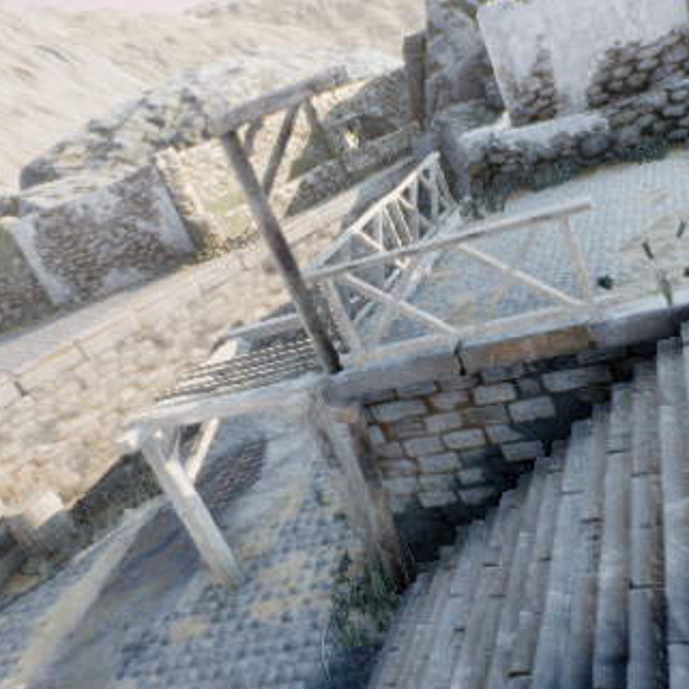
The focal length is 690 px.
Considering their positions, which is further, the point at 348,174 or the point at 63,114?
the point at 63,114

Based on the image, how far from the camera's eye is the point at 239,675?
9060 mm

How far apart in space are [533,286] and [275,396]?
12.1 ft

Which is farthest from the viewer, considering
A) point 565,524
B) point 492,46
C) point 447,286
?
point 492,46

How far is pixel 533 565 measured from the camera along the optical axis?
18.5 ft

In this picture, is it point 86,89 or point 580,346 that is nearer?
point 580,346

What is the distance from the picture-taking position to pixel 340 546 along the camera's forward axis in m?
10.6

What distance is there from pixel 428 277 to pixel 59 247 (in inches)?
635

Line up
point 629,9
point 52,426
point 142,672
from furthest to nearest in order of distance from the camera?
point 52,426
point 629,9
point 142,672

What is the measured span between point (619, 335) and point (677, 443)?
5.35 feet

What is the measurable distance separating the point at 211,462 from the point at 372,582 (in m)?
7.23

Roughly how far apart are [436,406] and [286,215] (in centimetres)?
1557

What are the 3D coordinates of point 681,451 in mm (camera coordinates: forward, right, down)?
(4674, 2377, 750)

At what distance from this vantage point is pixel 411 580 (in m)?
8.90

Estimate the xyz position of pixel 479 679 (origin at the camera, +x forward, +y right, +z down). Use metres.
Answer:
(5.34, 1.07, 2.58)

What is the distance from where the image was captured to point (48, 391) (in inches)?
608

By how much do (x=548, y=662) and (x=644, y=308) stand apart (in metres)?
3.21

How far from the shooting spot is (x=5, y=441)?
49.1ft

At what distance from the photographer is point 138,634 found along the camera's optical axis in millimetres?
10820

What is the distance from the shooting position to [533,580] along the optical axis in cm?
548

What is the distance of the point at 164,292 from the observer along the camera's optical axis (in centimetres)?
1696

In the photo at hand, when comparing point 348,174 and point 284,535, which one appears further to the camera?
point 348,174

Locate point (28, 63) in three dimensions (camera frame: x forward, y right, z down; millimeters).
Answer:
(81616, -36162, -32701)
